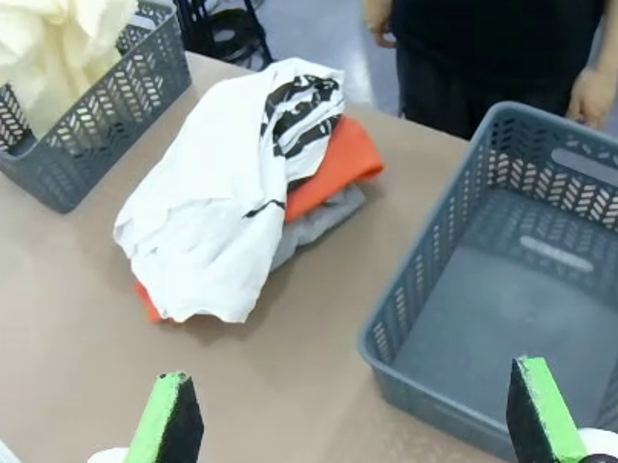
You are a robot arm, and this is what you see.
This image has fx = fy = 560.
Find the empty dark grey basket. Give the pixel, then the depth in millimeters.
537,276, 546 mm
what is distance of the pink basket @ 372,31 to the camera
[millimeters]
pink basket not visible
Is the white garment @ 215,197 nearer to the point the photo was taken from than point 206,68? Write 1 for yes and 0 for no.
1
